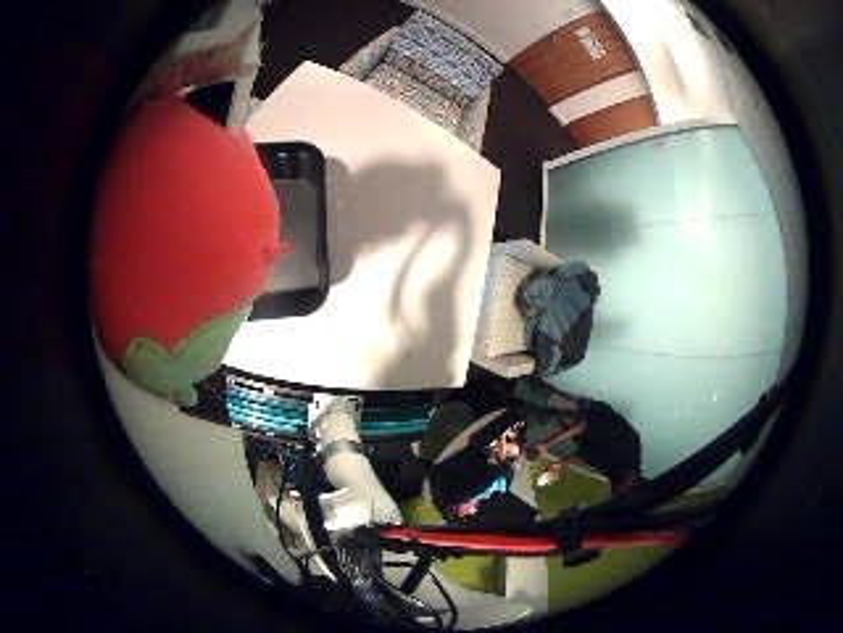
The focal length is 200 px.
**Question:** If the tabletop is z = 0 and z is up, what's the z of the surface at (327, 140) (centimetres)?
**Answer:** 0.0 cm

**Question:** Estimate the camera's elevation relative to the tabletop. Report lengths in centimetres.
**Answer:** 46.7 cm

